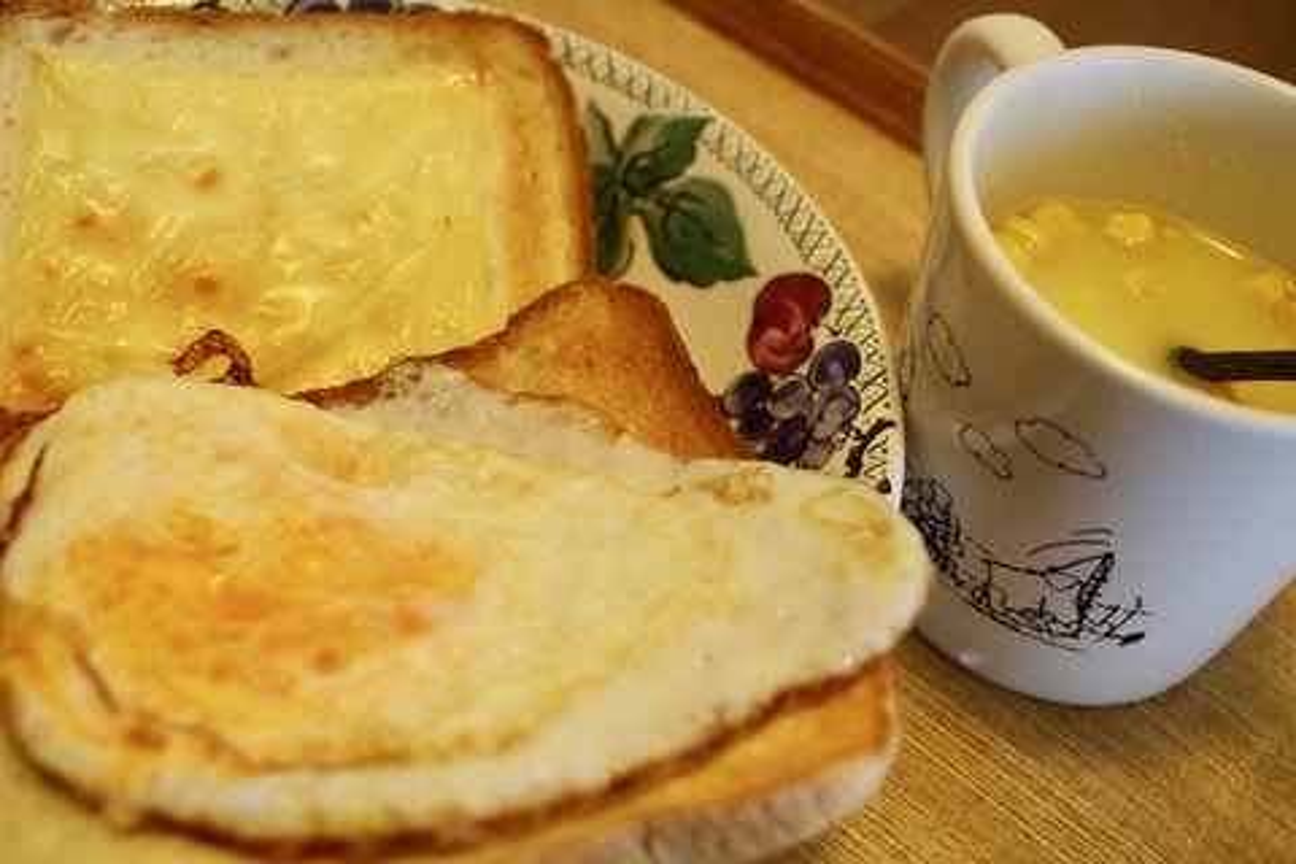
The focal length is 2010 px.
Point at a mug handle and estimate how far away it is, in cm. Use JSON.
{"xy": [973, 74], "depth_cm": 37.0}
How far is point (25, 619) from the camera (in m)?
0.281
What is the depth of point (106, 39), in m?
0.383
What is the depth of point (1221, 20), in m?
0.530
